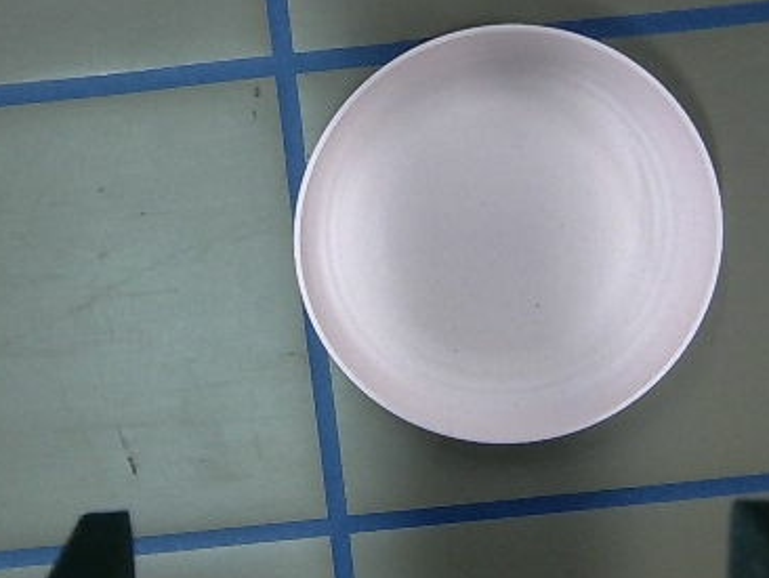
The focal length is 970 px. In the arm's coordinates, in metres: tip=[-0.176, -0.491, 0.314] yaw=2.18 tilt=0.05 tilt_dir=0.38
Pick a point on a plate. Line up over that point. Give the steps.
Plate: at (511, 232)
Spot straight below the gripper: (381, 197)
Error right in the picture ≈ 0.064 m
Error up in the picture ≈ -0.018 m
Picture right, in the arm's axes = (cos(yaw), sin(yaw)) = (cos(2.18), sin(2.18)) = (-0.572, 0.820)
Picture up, in the arm's axes = (-sin(yaw), cos(yaw)) = (-0.820, -0.572)
Move = error right × picture right + error up × picture up = 0.064 × (-0.572, 0.820) + (-0.018) × (-0.820, -0.572) = (-0.022, 0.063) m
New position = tip + move = (-0.176, -0.491) + (-0.022, 0.063) = (-0.198, -0.428) m
Length of the move = √((-0.022)² + 0.063²) = 0.067 m
Lined up before the move (within 0.02 m)? 0.067 ≥ 0.02, so no
